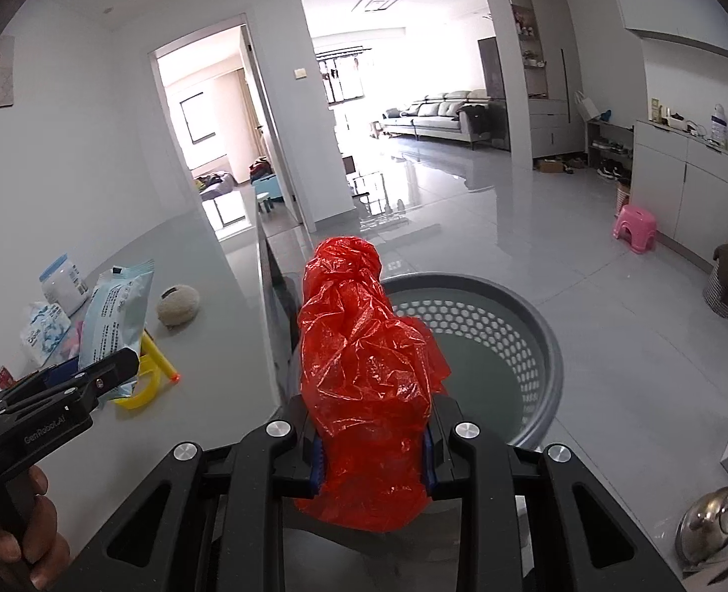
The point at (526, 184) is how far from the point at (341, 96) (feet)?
15.7

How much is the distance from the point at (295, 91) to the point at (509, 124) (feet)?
7.7

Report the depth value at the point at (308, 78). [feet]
5.9

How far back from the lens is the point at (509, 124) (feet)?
9.1

